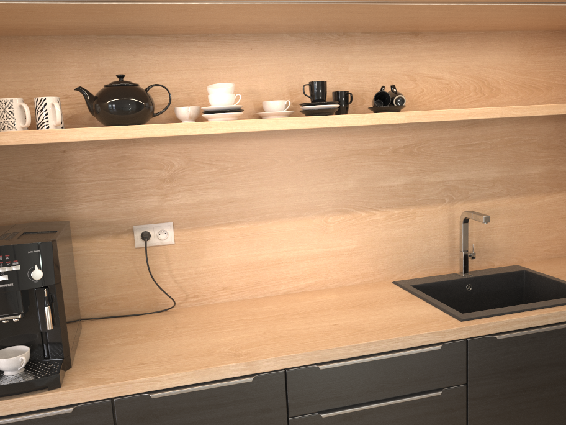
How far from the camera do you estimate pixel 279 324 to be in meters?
1.91

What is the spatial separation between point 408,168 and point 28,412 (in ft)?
5.40

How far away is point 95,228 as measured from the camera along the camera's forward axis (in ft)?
6.63

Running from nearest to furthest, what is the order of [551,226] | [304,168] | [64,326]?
1. [64,326]
2. [304,168]
3. [551,226]

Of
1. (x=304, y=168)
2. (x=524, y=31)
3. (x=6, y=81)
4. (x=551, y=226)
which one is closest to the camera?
(x=6, y=81)

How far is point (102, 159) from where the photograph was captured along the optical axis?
1.99m

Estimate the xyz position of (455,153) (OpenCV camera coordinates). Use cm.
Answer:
(74, -25, 237)

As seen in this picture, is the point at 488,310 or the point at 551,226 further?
the point at 551,226

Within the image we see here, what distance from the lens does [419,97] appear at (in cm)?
229

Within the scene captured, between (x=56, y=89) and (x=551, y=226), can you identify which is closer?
(x=56, y=89)

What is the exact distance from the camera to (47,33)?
186cm

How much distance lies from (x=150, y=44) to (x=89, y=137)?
1.53 feet

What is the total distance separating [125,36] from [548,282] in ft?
6.26

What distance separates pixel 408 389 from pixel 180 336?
77 centimetres

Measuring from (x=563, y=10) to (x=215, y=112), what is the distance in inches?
50.6

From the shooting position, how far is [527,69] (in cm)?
241

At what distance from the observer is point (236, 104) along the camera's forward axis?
191cm

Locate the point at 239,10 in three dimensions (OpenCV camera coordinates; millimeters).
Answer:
(-132, -607, 1663)

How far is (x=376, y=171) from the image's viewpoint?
2285 mm

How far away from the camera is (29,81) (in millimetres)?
1899

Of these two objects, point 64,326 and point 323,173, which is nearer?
point 64,326

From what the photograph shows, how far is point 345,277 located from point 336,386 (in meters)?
0.67

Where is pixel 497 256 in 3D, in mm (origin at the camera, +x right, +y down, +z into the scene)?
(972, 201, 2498)
